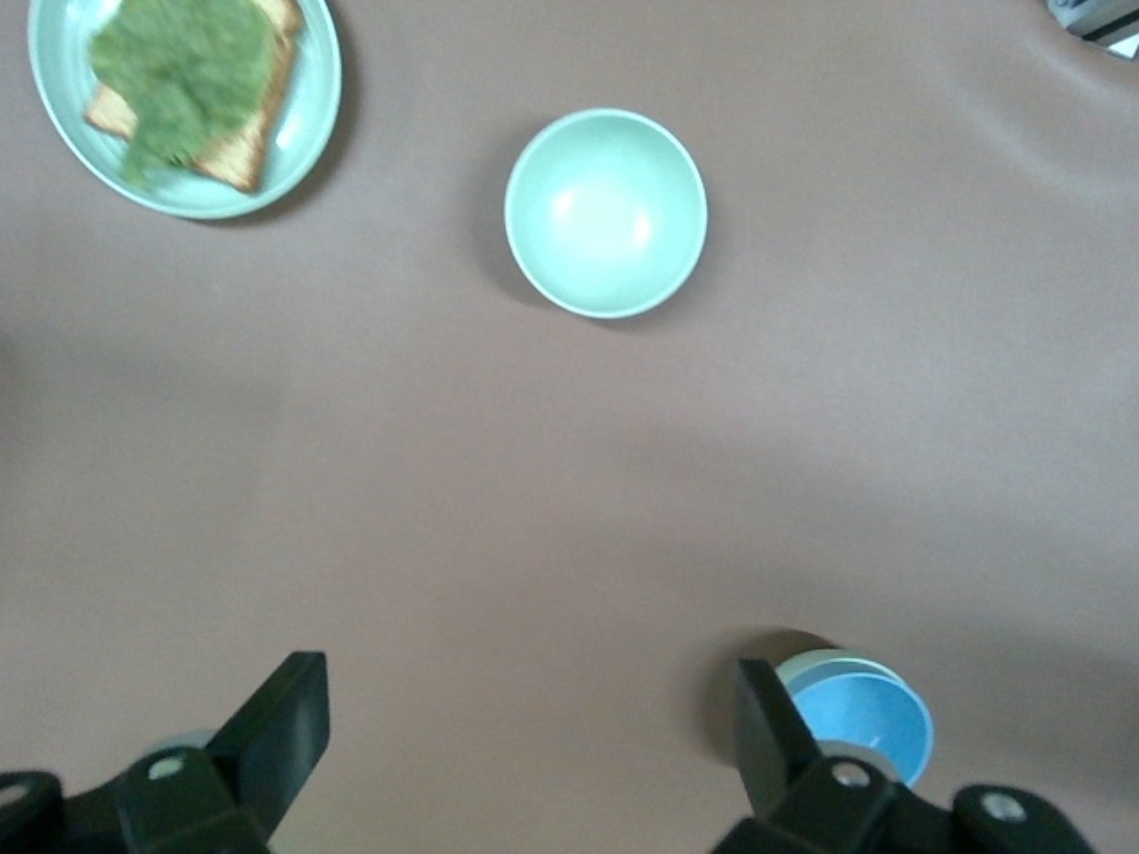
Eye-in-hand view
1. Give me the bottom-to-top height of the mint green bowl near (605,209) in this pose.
48 millimetres.
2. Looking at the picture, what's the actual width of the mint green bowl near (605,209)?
136 millimetres.
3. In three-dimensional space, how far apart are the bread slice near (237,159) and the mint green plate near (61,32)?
138 millimetres.
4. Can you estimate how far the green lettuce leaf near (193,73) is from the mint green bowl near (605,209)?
290 millimetres.
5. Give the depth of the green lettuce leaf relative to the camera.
452 millimetres.
